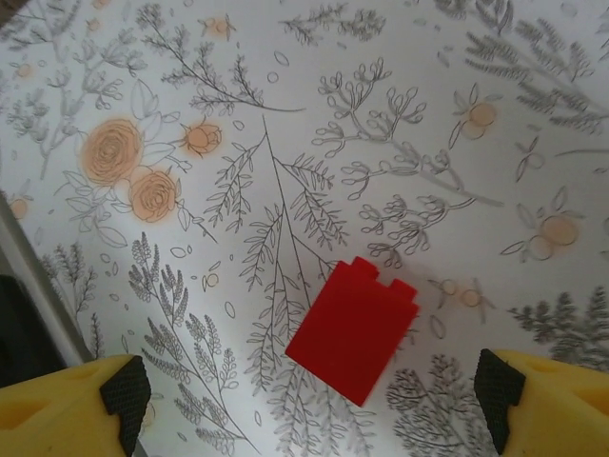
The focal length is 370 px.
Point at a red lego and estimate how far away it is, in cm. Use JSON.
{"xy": [354, 327], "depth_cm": 12.5}
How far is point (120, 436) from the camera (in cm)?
8.2
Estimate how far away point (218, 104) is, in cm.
19.5
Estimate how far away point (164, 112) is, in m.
0.20
